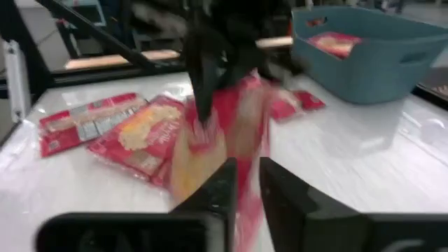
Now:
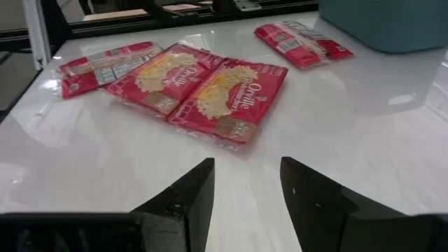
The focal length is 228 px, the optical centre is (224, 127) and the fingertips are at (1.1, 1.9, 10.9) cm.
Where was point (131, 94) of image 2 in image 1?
[115, 153]
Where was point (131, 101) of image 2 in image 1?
[113, 161]
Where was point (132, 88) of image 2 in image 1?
[115, 146]
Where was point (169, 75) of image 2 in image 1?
[152, 131]
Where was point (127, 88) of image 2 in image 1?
[110, 146]
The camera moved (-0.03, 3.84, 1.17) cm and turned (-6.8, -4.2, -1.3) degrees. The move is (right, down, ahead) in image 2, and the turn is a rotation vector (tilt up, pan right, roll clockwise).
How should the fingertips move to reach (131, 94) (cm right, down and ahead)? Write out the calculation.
Same point in image 1: (115, 153)
Lens distortion: small
Without the rotation = (115, 153) rotated by (6.8, 4.2, 1.3) degrees = (135, 123)
Shift in y = 123 − 94 = 29 px
Pixels from centre = 123 − 127 = -4 px
Depth = (focal length × move down − pixels from centre × move ahead) ÷ shift = (228 × 3.84 − (-4) × 1.17) ÷ 29 = (875.52 − (-4.68)) ÷ 29 = 880.2 ÷ 29 = 30.4 cm
Right of the camera = (x − centre x) × depth ÷ focal length = (131 − 224) × 30.4 ÷ 228 = -12.4 cm
Down from the camera = (y − centre y) × depth ÷ focal length = (94 − 127) × 30.4 ÷ 228 = -4.4 cm
From the fingertips = (right, down, depth) − fingertips = (-12.4, -4.4, 30.4) − (1.1, 1.9, 10.9) = (-13.5, -6.3, 19.5) cm
Would closing now pinch that exact spot? no
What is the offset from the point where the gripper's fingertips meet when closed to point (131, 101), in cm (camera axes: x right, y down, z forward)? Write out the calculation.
Same point in image 1: (113, 161)
Lens distortion: small
Without the rotation = (113, 161) rotated by (6.8, 4.2, 1.3) degrees = (134, 131)
Shift in y = 131 − 101 = 30 px
Pixels from centre = 131 − 127 = 4 px
Depth = (focal length × move down − pixels from centre × move ahead) ÷ shift = (228 × 3.84 − 4 × 1.17) ÷ 30 = (875.52 − 4.68) ÷ 30 = 870.84 ÷ 30 = 29.0 cm
Right of the camera ≈ -12.0 cm
Down from the camera ≈ -3.3 cm
From the fingertips = (right, down, depth) − fingertips = (-12.0, -3.3, 29.0) − (1.1, 1.9, 10.9) = (-13.1, -5.2, 18.1) cm
Would closing now pinch that exact spot? no
